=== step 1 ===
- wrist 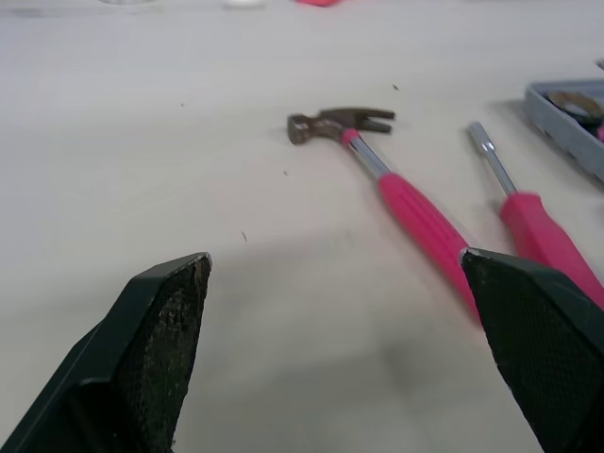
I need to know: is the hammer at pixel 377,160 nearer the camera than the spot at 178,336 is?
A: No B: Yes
A
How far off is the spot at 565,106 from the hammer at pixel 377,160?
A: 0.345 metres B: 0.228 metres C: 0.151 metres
C
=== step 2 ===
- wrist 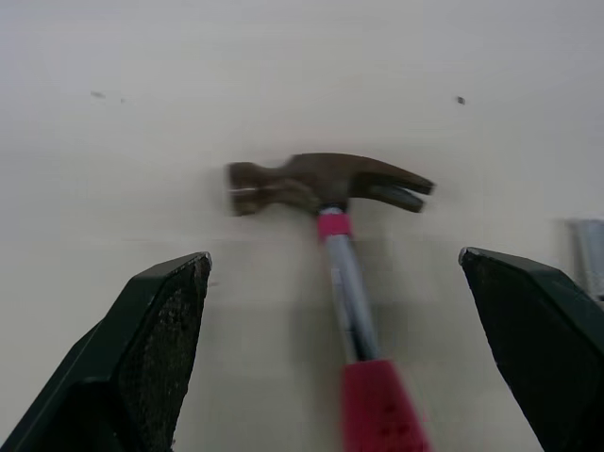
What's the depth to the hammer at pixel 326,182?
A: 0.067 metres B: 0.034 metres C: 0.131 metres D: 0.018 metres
C
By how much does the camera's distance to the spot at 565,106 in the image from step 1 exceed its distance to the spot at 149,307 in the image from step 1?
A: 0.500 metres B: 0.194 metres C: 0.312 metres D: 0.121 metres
B
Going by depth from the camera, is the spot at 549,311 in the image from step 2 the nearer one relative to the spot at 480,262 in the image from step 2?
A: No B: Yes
B
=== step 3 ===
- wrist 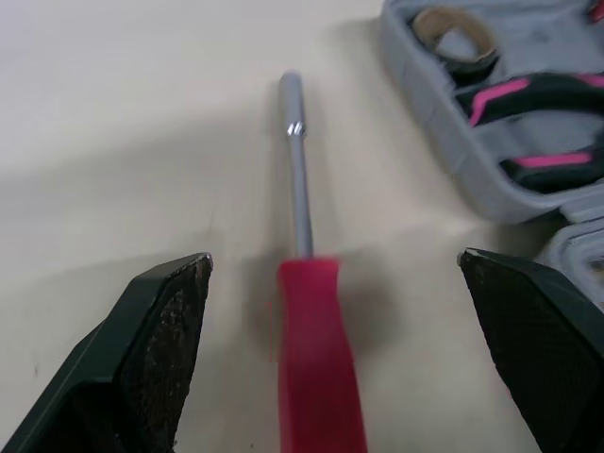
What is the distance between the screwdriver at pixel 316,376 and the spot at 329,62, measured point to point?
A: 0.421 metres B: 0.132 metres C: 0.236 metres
B
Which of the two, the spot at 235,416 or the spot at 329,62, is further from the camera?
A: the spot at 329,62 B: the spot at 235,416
A
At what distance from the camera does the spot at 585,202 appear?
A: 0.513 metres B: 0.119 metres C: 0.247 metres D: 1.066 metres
B
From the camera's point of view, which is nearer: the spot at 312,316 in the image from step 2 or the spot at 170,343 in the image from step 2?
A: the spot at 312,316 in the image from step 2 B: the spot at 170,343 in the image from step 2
B
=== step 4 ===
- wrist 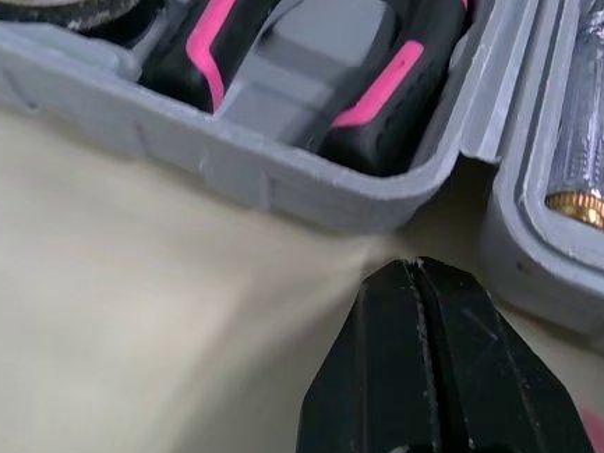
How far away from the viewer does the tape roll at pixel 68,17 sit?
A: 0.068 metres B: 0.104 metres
B
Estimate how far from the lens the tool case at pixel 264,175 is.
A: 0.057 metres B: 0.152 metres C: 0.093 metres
C
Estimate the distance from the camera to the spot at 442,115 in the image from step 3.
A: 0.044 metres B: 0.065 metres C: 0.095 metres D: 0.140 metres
D
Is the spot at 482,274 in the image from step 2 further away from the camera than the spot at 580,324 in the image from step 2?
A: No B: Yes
B
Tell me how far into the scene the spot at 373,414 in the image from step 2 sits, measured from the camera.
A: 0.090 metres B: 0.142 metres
A
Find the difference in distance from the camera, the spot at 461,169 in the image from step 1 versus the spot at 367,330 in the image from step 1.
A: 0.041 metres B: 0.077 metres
B
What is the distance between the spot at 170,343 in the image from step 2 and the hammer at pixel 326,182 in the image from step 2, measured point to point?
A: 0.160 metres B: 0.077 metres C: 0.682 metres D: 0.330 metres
B
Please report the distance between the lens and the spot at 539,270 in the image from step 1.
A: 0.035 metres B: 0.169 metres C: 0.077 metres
C
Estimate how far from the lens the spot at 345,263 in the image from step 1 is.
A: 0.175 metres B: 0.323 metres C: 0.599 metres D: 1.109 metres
A
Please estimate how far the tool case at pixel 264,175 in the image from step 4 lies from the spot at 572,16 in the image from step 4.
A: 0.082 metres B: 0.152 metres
A
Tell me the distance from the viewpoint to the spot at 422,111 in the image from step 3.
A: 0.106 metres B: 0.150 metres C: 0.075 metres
B
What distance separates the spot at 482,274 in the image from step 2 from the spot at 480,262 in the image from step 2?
0.003 metres
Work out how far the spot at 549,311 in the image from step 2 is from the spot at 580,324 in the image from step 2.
0.006 metres
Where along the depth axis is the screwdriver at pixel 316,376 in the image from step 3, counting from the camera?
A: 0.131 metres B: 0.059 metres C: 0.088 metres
C
